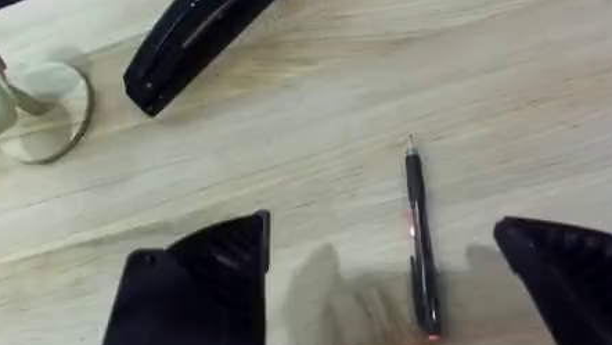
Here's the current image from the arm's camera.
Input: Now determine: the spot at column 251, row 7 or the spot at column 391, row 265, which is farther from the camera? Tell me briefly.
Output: The spot at column 251, row 7 lies farther out.
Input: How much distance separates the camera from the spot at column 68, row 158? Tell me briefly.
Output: About 456 millimetres.
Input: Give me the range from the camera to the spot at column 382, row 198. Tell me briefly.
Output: 388 millimetres.
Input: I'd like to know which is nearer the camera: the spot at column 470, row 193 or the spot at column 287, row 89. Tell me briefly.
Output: The closer one is the spot at column 470, row 193.
